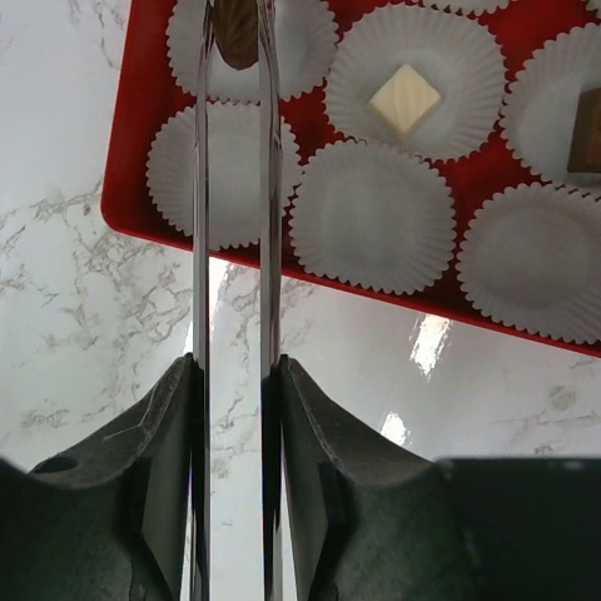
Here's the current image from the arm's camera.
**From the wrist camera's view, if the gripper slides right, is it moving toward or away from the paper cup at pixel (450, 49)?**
toward

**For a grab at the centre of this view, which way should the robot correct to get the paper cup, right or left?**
right

